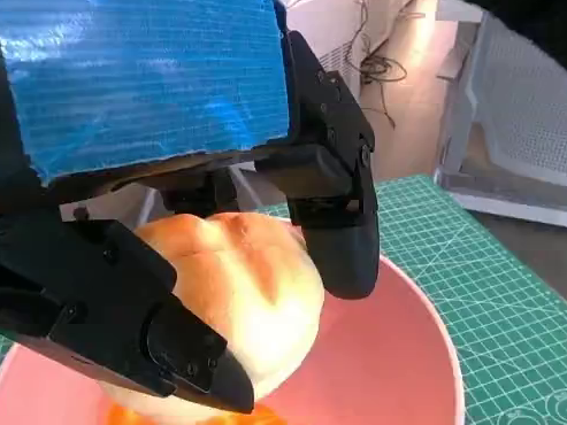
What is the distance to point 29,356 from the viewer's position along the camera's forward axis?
197 millimetres

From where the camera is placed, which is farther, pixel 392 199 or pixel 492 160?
pixel 492 160

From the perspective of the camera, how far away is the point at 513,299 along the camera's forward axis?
33.0 cm

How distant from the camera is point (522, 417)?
0.843 ft

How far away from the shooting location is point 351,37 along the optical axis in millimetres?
1763

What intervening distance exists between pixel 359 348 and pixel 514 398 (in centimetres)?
10.4

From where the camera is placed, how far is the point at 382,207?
1.432 feet

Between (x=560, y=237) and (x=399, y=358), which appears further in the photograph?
(x=560, y=237)

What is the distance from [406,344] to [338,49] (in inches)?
64.22

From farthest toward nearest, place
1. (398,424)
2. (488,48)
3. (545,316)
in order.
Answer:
1. (488,48)
2. (545,316)
3. (398,424)

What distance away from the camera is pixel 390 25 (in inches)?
108.17

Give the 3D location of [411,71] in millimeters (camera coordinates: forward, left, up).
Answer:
(2410, -683, 754)

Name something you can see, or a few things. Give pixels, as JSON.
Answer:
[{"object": "pale round bread roll", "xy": [223, 313]}]

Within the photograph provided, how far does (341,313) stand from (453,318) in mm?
103

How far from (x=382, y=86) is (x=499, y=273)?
2.05m

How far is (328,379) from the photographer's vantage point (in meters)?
0.26

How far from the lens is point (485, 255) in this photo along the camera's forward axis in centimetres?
37.1

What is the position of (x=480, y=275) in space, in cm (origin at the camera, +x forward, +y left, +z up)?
(35.2, -15.5, -4.9)
